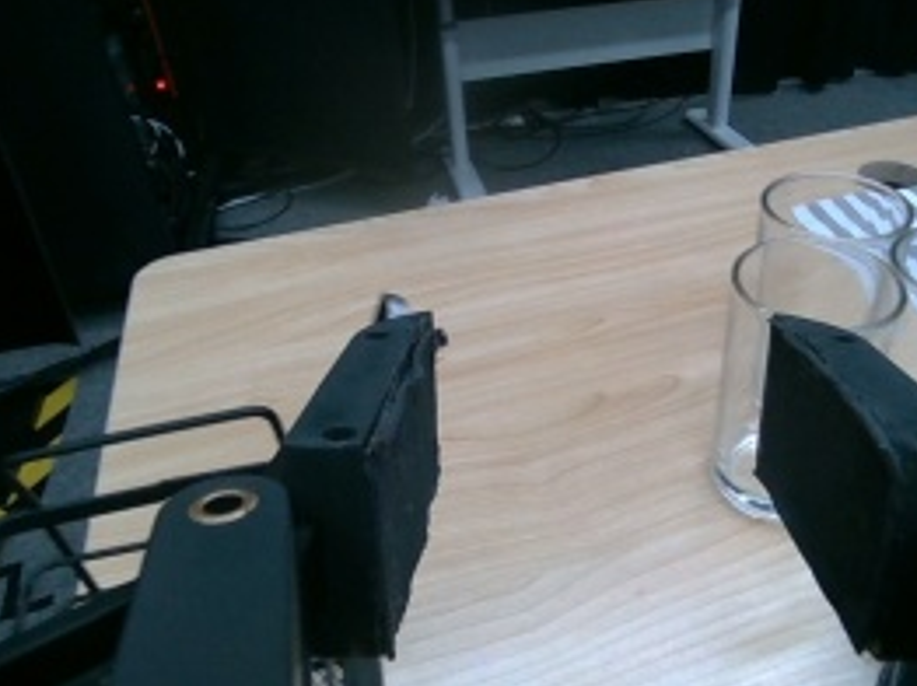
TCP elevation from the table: 0.195 m.
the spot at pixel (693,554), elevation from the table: 0.000 m.
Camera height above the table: 0.271 m.
